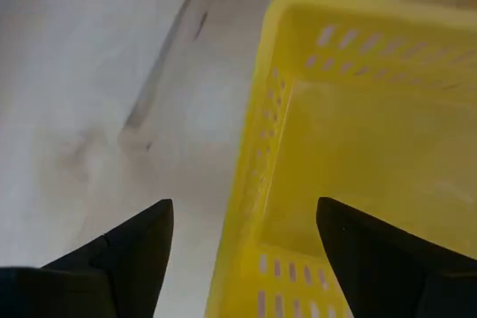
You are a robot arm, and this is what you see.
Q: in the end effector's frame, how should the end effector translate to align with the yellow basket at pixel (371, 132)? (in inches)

right: 2.5, up: 0.9

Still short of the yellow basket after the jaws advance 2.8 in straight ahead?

No.

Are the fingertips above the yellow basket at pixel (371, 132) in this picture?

No.

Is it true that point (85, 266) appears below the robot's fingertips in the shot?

Yes.

